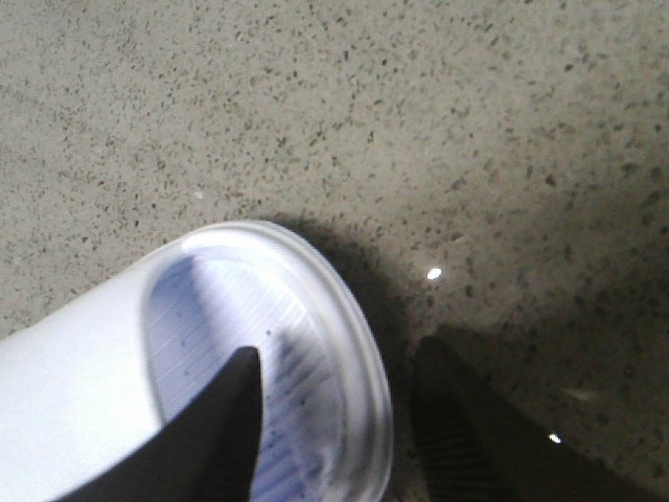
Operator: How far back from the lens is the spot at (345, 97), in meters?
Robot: 0.16 m.
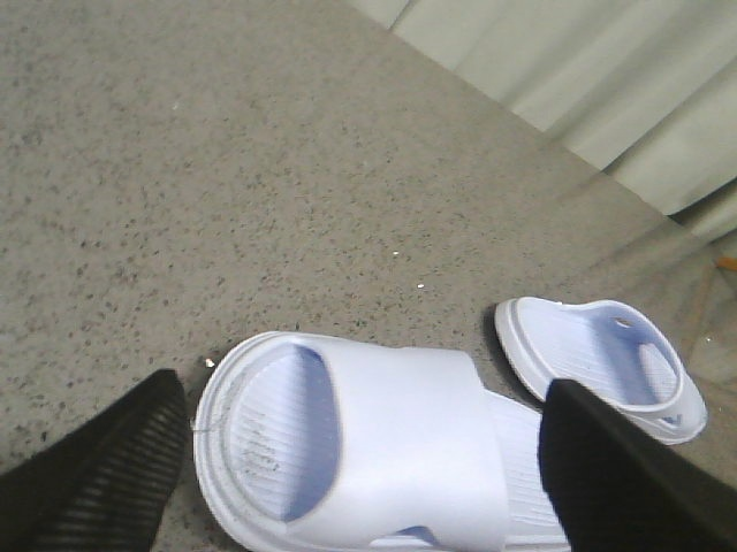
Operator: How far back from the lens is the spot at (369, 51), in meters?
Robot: 0.53 m.
